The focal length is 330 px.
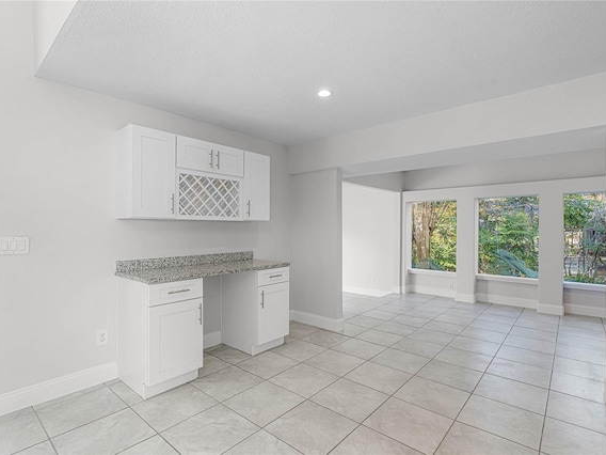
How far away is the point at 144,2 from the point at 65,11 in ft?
1.85

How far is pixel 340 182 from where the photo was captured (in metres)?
4.27

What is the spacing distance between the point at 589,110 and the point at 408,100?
1.33 meters

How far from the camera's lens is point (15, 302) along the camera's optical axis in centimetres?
235

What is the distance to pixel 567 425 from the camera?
215 cm

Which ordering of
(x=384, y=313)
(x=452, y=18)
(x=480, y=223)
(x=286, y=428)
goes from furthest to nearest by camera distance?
(x=480, y=223)
(x=384, y=313)
(x=286, y=428)
(x=452, y=18)

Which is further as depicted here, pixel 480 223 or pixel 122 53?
pixel 480 223

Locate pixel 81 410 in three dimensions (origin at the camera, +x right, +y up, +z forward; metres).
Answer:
(-1.57, -1.30, 2.32)

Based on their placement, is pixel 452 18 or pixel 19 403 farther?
pixel 19 403

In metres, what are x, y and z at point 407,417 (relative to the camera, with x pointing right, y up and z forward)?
(0.72, -1.30, 2.25)

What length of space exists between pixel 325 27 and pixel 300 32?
156mm

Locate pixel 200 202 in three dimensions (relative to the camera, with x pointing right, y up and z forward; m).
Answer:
(-1.00, 0.24, 3.18)

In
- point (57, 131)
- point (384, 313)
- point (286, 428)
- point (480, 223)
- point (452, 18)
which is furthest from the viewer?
point (480, 223)

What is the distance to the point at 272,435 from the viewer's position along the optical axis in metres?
2.05

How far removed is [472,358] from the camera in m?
3.25

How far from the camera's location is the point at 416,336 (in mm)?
3877

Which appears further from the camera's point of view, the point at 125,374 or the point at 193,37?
the point at 125,374

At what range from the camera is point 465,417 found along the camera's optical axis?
7.35 feet

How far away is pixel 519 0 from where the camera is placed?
5.46ft

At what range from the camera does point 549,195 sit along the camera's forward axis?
494cm

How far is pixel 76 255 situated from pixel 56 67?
4.60ft

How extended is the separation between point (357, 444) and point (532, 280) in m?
4.79

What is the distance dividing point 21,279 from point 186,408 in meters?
1.52
